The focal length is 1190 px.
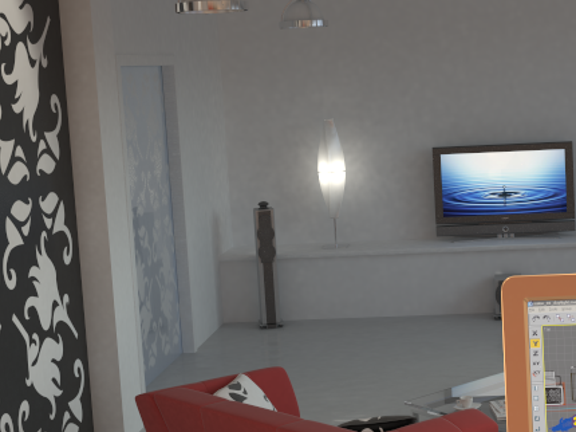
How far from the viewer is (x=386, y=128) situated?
11717 mm

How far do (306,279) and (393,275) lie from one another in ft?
2.75

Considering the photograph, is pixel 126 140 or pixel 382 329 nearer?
pixel 126 140

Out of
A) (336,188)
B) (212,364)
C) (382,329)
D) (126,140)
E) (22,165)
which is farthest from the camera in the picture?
(336,188)

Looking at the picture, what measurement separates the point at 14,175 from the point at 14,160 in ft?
0.27

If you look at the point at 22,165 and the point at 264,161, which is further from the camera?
the point at 264,161

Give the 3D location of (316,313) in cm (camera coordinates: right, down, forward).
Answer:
(28, 93, 1147)

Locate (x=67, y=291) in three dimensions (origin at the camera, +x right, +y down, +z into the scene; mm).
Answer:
(-1356, 469, 7640)

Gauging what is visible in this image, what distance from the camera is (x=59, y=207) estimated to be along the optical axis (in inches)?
298

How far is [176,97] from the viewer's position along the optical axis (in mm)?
10214

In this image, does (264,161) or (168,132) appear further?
(264,161)

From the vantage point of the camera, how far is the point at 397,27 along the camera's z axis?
11.6 meters

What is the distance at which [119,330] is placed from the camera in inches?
313

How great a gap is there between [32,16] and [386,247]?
5007mm

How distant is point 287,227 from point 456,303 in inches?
75.9

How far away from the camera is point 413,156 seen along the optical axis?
11.7m

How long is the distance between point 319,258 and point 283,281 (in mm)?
417

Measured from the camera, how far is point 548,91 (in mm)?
11392

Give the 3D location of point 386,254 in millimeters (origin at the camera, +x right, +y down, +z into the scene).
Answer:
(931, 361, 11222)

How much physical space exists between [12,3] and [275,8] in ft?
16.6

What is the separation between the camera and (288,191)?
39.3ft

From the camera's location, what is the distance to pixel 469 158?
1138 centimetres

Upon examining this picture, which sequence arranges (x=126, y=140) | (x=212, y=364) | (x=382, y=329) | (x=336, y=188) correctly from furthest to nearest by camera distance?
1. (x=336, y=188)
2. (x=382, y=329)
3. (x=212, y=364)
4. (x=126, y=140)
